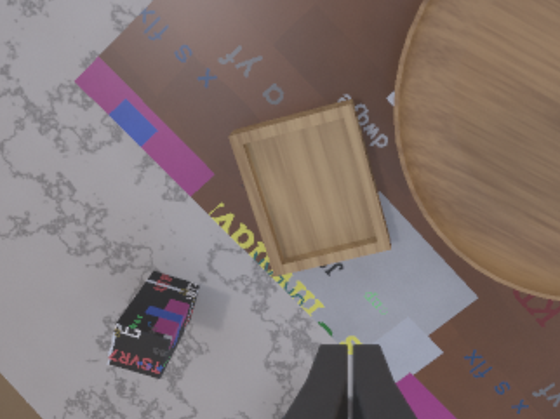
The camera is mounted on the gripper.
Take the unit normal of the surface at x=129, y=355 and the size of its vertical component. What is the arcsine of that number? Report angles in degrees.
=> 90 deg
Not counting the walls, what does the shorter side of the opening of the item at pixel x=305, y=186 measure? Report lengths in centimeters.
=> 5 centimeters
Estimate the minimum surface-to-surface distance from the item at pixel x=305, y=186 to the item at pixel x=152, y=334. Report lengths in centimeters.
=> 4 centimeters
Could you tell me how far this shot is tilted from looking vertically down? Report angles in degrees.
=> 21 deg
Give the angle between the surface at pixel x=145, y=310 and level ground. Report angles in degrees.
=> 90 deg
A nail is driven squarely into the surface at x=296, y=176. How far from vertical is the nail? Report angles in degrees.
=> 0 deg
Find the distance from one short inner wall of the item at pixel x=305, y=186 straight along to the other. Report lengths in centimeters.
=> 6 centimeters
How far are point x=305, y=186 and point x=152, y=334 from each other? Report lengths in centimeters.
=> 10 centimeters
